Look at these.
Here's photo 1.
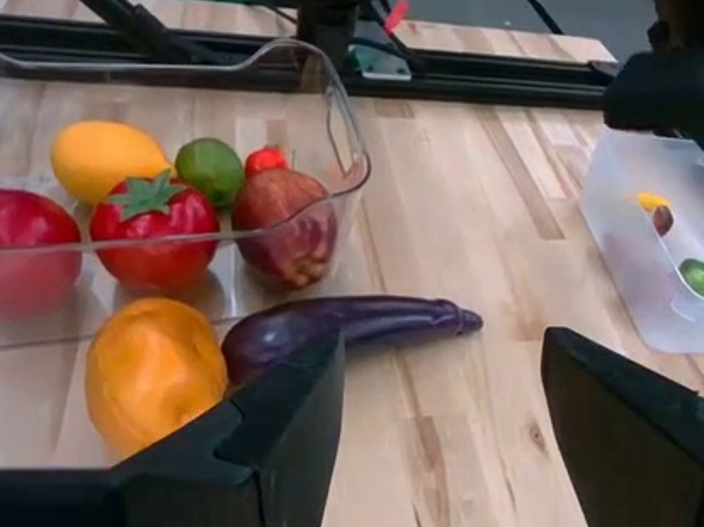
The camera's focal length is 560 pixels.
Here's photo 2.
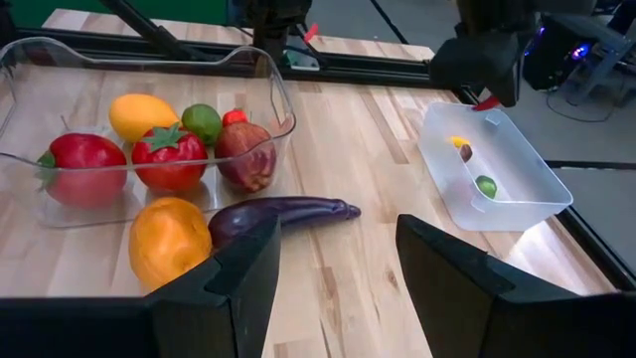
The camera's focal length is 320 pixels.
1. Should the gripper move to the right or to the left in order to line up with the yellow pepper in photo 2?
left
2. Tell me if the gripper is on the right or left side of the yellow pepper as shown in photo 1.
right
